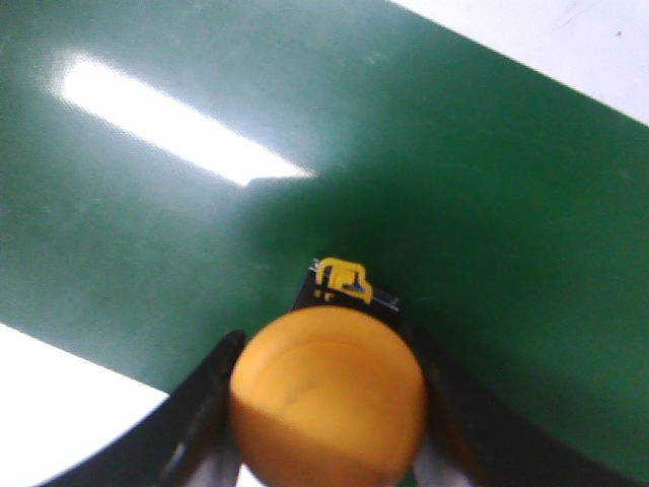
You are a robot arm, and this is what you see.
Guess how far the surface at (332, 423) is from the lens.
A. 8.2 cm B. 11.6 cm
A

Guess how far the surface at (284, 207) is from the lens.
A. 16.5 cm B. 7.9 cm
A

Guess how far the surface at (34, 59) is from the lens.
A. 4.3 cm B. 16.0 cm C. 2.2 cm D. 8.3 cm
B

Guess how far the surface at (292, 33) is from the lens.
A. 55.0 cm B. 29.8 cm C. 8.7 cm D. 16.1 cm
D

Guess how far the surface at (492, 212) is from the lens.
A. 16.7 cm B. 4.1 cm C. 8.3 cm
A

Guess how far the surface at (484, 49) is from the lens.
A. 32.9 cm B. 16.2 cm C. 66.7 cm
B

